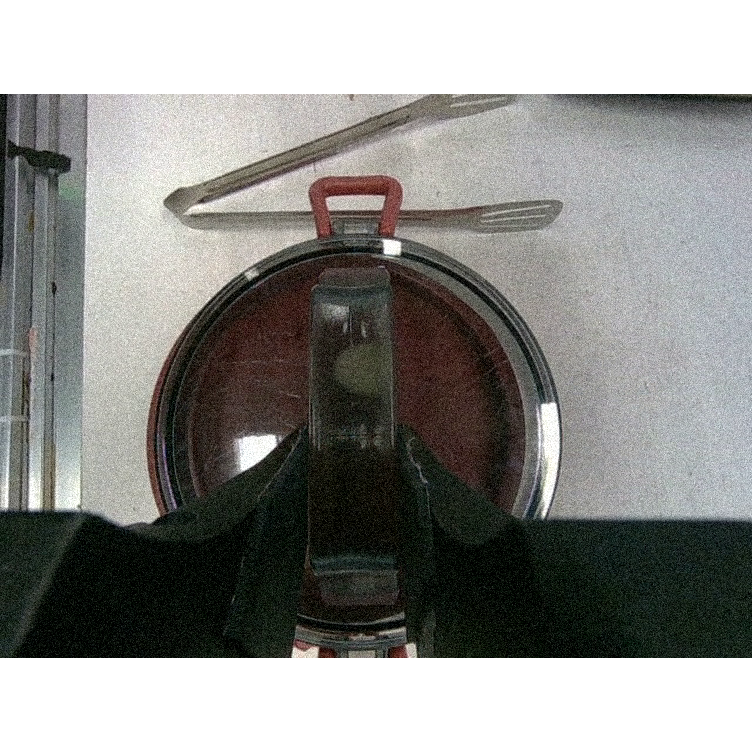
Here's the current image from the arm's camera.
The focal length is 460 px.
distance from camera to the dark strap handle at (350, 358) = 12.7 cm
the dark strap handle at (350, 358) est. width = 2.3 cm
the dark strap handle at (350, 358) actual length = 10.2 cm
